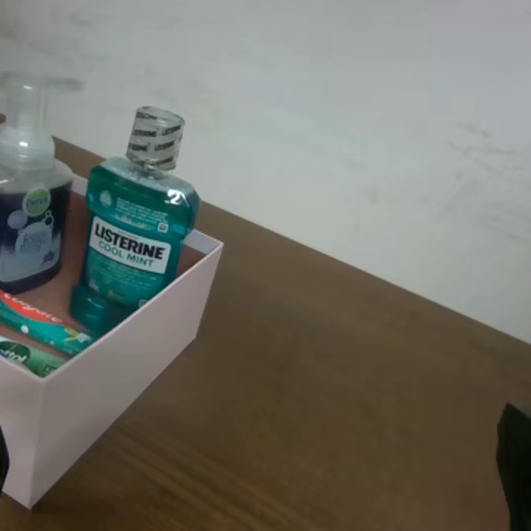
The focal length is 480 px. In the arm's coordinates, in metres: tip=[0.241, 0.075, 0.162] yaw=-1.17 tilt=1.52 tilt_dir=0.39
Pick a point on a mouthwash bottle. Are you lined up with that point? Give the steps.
Mouthwash bottle: at (142, 199)
Going straight down, the gripper lands: below the picture
Offset right in the picture ~ -0.050 m
Offset up in the picture ~ 0.224 m
Picture right, in the arm's axes = (cos(yaw), sin(yaw)) = (cos(-1.17), sin(-1.17)) = (0.390, -0.921)
Picture up, in the arm's axes = (-sin(yaw), cos(yaw)) = (0.921, 0.390)
Move = offset right * picture right + offset up * picture up = -0.050 * (0.390, -0.921) + 0.224 * (0.921, 0.390) = (0.187, 0.133) m
Target = tip + move = (0.241, 0.075) + (0.187, 0.133) = (0.428, 0.208) m
Distance to move = sqrt(0.187**2 + 0.133**2) = 0.229 m
Lined up (within 0.02 m)? 0.229 >= 0.02, so no
